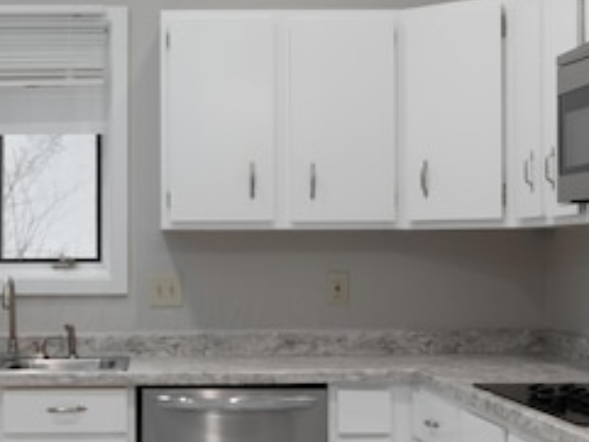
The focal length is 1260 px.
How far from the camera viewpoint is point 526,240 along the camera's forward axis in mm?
4735

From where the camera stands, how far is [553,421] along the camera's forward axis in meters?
2.67

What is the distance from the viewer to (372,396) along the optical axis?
4.03 m

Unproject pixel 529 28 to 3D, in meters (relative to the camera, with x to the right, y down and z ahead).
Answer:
(0.69, -0.57, 3.91)

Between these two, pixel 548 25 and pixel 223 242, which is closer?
pixel 548 25

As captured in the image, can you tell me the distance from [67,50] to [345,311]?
54.9 inches

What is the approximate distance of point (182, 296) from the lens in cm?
460

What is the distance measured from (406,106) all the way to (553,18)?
0.72 m

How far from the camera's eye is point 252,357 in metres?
4.52

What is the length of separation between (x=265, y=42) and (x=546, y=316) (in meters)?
1.46

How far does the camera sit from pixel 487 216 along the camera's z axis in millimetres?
4061

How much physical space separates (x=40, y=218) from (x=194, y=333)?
73 cm

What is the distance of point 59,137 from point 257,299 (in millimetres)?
963

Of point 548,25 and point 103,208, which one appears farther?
point 103,208

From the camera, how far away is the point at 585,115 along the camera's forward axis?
277 cm

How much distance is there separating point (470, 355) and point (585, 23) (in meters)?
1.60

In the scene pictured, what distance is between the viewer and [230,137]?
14.0ft

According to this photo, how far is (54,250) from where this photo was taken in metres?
4.69

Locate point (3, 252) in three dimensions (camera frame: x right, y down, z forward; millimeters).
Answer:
(-1089, 117, 4648)

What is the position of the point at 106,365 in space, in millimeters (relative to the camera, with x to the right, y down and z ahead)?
(-657, 503, 4349)
